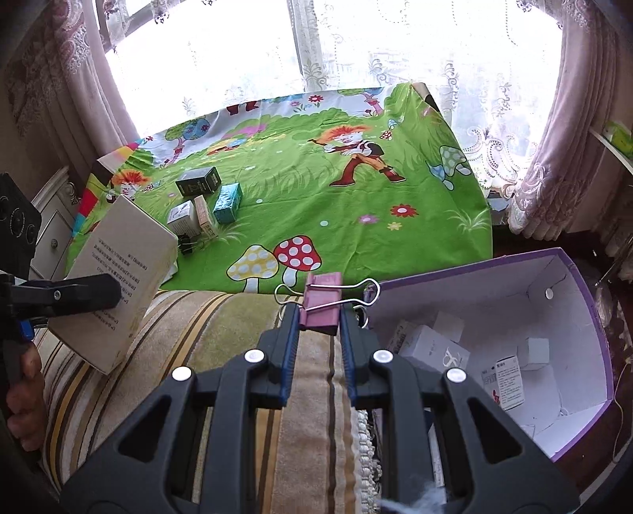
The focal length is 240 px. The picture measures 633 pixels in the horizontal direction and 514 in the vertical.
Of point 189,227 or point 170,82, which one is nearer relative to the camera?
point 189,227

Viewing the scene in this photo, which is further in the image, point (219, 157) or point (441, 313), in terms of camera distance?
point (219, 157)

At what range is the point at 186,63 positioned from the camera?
1.730 ft

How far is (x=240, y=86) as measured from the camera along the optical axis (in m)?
0.631

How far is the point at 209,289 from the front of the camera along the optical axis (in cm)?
26.8

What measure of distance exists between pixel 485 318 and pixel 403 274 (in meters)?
0.171

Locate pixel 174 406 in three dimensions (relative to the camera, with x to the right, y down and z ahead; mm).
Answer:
(-41, 46, 49)

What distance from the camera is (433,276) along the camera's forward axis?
0.768 feet

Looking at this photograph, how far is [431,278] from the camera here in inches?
9.27

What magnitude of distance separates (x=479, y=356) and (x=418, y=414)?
0.954ft

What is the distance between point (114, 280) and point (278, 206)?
276 millimetres

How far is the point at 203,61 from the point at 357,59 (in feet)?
1.581

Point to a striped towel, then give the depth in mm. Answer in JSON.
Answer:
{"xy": [221, 333], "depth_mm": 157}

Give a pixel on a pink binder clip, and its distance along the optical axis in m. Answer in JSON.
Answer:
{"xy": [321, 301], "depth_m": 0.121}

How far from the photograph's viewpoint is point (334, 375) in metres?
0.151

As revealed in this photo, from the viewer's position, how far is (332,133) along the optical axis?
0.511m

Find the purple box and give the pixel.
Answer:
(586, 316)

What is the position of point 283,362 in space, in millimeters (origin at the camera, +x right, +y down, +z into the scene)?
(-13, 40, 76)

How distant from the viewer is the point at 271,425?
10.1cm

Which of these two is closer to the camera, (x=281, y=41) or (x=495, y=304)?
(x=495, y=304)
